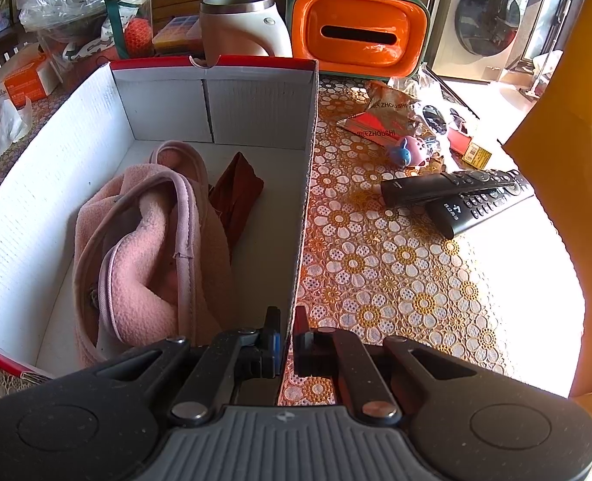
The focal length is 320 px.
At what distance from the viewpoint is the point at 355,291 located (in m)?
0.247

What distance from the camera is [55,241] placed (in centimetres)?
21.8

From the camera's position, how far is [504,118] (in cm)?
144.0

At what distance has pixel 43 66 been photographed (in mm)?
371

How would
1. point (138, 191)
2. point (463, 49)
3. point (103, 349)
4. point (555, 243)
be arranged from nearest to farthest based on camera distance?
point (103, 349) → point (138, 191) → point (555, 243) → point (463, 49)

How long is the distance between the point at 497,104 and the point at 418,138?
5.712ft

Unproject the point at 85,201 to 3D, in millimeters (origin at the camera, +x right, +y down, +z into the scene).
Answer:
(-198, -37, 257)

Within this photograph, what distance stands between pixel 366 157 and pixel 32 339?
36.0 centimetres

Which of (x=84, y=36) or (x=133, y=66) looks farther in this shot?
(x=84, y=36)

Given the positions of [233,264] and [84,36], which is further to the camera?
[84,36]

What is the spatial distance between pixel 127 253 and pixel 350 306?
162mm

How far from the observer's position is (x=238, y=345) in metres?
0.085

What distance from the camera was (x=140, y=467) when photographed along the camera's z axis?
0.037m

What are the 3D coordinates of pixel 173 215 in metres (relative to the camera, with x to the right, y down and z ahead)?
(-0.072, -0.015, 0.180)

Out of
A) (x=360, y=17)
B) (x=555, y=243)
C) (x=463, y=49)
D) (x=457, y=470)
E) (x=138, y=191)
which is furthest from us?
(x=463, y=49)

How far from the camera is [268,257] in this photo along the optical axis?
25.6cm

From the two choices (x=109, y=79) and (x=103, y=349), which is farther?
(x=109, y=79)

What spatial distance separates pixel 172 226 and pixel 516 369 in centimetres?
28.6

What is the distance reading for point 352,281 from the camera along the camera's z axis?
252mm

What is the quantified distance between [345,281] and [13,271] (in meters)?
0.259

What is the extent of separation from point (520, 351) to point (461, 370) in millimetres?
230

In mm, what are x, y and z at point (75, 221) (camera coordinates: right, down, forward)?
(-199, -17, 244)

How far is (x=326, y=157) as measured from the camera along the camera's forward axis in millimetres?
326
